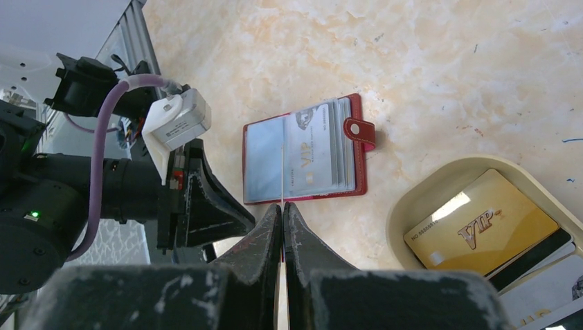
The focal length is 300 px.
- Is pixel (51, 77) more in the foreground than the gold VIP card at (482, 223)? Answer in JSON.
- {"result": false}
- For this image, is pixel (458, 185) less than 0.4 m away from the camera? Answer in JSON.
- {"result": true}
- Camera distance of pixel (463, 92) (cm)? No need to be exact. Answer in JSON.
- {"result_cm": 25}
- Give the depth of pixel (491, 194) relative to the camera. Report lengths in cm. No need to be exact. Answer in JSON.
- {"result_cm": 21}
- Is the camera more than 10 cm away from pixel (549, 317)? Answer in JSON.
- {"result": true}
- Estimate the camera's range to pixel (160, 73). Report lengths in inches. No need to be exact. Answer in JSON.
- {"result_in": 22}
